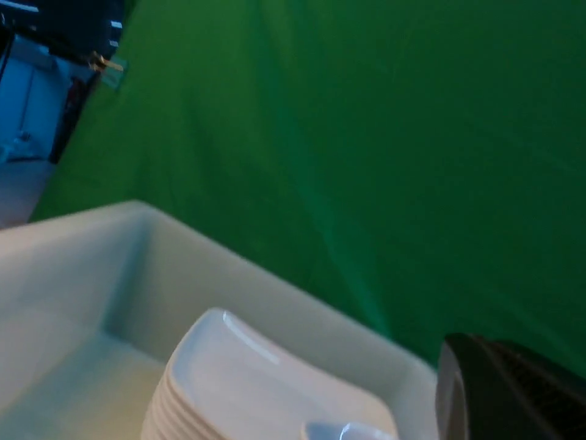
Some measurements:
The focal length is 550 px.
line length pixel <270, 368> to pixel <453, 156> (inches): 12.8
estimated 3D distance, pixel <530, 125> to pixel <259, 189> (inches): 12.8
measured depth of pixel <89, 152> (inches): 24.8
